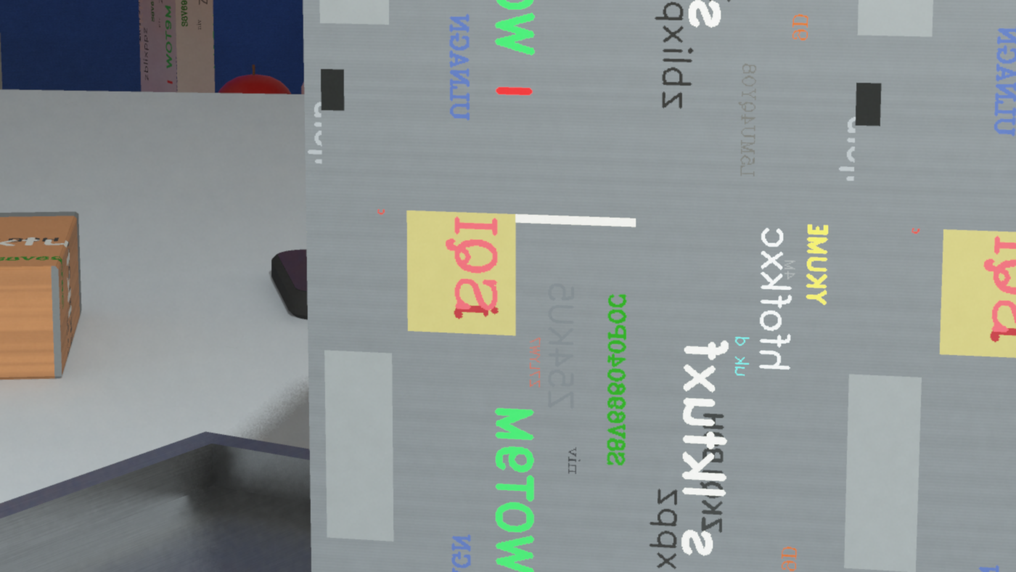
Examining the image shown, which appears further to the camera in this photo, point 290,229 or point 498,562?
point 290,229

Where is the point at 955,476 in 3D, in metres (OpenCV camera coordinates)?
(0.057, 0.024, 0.356)

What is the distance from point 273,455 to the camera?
1.987 feet

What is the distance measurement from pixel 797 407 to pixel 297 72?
4689 mm

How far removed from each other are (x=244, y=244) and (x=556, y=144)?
559mm

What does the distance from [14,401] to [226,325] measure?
0.326 ft

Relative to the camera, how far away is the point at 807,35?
348 millimetres

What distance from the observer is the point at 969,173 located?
0.348 metres

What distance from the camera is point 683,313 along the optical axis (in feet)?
1.176

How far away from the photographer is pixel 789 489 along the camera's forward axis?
0.360 meters

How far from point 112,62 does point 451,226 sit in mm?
4397

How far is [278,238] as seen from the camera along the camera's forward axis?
0.920 metres

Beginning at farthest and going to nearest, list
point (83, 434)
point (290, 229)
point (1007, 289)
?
point (290, 229)
point (83, 434)
point (1007, 289)

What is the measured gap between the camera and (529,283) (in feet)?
1.187

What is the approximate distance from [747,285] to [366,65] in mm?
57

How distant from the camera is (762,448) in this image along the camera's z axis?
360mm

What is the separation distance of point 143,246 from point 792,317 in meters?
0.572

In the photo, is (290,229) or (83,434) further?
(290,229)

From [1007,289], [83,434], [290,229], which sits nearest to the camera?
[1007,289]

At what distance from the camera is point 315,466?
37.3 centimetres

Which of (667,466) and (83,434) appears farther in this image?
(83,434)

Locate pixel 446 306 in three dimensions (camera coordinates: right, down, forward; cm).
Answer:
(-0.8, 0.3, 36.5)

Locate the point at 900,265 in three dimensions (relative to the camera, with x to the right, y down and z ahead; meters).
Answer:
(0.049, -0.003, 0.352)
